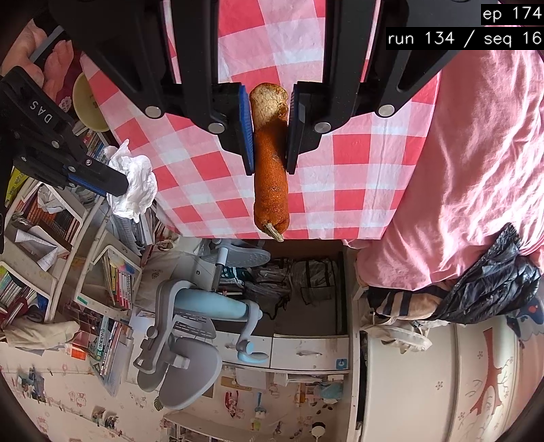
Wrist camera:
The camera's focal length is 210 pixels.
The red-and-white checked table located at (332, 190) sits 0.346 m from the camera.
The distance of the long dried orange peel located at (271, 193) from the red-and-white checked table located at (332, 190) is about 0.251 m.
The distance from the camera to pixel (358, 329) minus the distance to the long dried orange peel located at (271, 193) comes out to 0.738 m.
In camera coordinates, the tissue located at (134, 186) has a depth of 0.134 m.
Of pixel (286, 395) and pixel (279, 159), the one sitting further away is pixel (286, 395).
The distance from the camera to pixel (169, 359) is 0.504 m.
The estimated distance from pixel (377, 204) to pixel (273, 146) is 0.316 m.
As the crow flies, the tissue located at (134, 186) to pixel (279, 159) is 0.113 m.
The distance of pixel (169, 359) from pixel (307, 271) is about 1.056 m.
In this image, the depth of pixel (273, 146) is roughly 0.106 m.
